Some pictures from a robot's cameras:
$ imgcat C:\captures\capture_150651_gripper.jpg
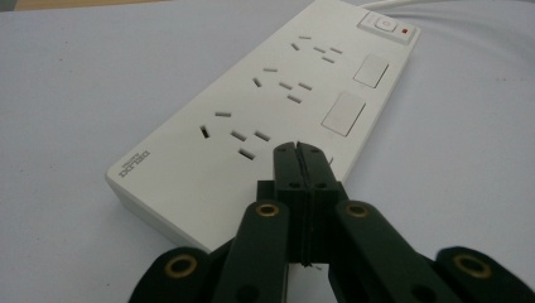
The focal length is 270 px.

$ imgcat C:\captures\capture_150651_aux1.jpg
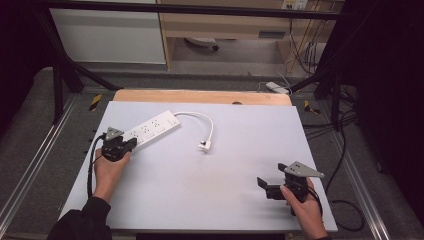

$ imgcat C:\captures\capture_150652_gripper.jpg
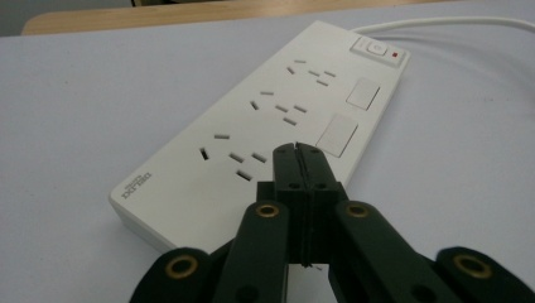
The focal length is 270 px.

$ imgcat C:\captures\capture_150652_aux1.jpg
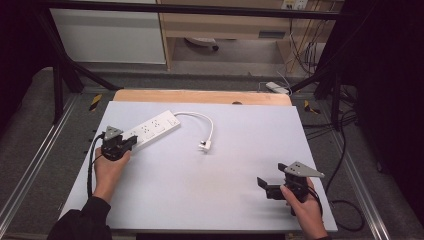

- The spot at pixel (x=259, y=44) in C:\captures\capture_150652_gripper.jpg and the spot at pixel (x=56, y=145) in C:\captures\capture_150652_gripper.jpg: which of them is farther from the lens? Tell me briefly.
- The spot at pixel (x=259, y=44) in C:\captures\capture_150652_gripper.jpg is the farther one.
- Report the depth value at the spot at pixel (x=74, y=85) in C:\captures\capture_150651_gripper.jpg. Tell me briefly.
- 176 mm.
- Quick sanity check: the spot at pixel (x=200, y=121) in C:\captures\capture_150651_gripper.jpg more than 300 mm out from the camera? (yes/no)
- no
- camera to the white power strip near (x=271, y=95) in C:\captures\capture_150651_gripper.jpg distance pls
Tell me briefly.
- About 148 mm.
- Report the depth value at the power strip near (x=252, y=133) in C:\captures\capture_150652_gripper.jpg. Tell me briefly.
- It's roughly 147 mm from the lens.
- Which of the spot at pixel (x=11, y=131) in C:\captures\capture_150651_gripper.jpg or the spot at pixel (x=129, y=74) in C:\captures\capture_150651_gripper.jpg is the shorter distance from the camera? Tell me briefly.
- The closer one is the spot at pixel (x=11, y=131) in C:\captures\capture_150651_gripper.jpg.
